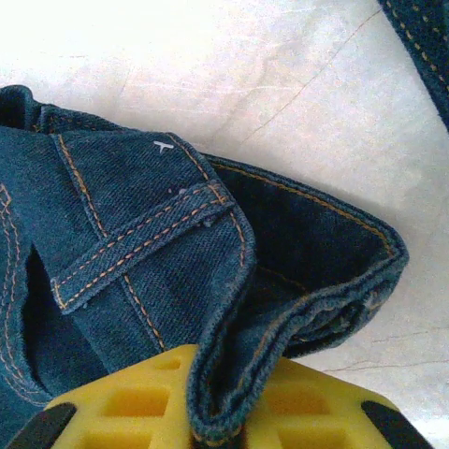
the denim near x=87, y=245 distance (gripper tips): 5.2 centimetres
